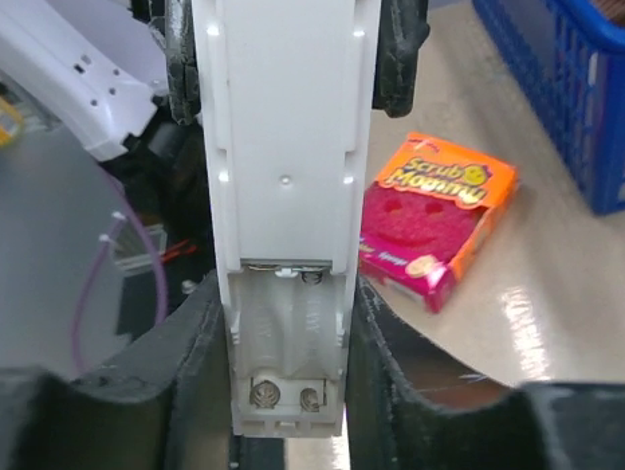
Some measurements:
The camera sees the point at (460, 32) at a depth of 24.3 inches.
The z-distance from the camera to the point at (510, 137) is 20.0 inches.
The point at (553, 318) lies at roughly 15.9 inches from the camera.
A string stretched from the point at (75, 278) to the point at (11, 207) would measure 7.5 inches.
